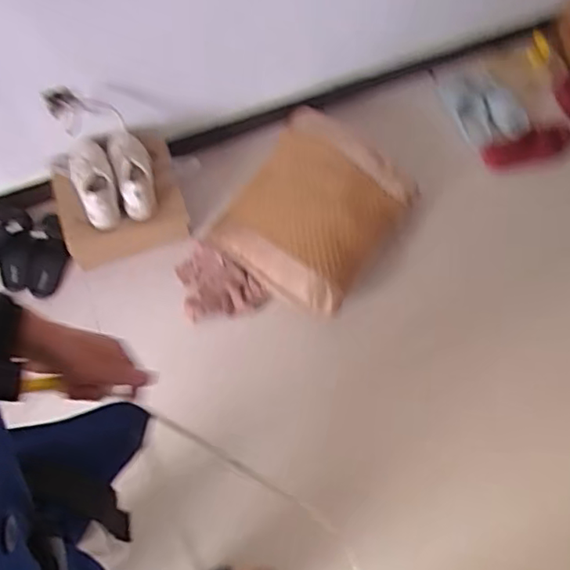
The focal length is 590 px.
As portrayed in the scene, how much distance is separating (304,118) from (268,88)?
245mm

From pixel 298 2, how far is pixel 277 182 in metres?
0.511

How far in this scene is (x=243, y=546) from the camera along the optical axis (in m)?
1.343

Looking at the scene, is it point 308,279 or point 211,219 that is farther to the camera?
point 211,219

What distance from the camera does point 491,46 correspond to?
205.1cm

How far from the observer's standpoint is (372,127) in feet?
5.922

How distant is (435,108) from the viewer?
195.5 centimetres

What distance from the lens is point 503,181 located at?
1817 mm

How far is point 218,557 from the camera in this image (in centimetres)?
132.1

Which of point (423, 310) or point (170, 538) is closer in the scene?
point (170, 538)

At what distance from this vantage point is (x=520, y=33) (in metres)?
2.067

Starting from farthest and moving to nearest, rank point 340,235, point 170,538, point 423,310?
point 340,235 > point 423,310 > point 170,538

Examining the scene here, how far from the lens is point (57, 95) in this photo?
4.887 feet

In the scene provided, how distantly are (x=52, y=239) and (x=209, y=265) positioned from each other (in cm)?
44.5

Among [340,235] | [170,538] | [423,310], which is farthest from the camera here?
[340,235]

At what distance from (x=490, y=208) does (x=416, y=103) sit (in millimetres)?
433

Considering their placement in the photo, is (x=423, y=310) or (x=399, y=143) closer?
(x=423, y=310)

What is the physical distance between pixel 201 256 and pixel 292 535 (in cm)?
78.1

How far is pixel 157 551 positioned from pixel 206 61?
1.157 m

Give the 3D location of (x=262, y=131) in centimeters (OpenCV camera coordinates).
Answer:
(-6.7, -46.2, 178.9)

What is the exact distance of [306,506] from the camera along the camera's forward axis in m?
1.386

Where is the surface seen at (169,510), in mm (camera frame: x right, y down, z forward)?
(-264, 514, 1354)

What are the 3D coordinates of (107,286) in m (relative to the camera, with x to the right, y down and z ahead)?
(-0.501, 0.003, 1.676)
